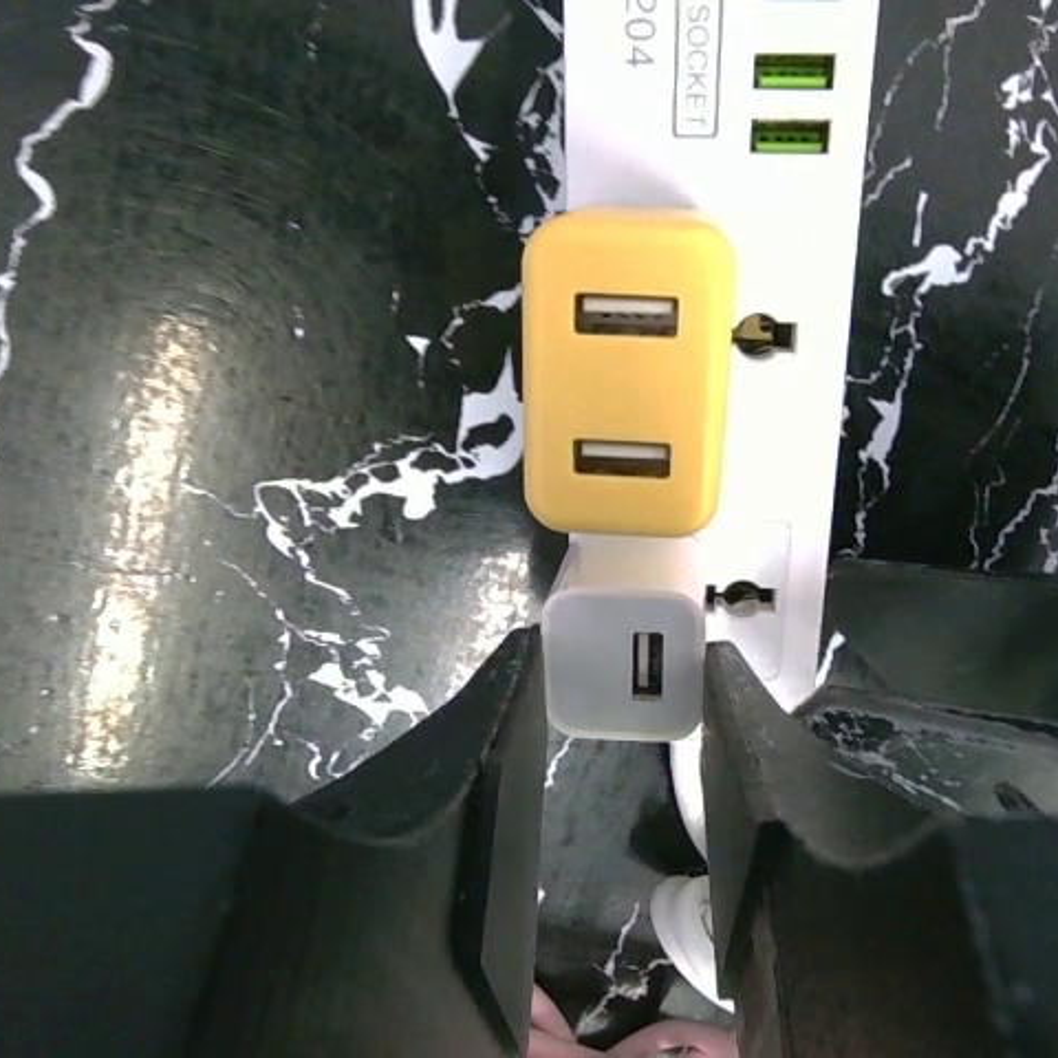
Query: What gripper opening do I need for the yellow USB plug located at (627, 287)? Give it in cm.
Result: ~2.9 centimeters
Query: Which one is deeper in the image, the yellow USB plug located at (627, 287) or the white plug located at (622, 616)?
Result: the white plug
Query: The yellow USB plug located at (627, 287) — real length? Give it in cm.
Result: ~4.6 centimeters
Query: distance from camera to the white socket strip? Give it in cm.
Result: ~13.5 centimeters
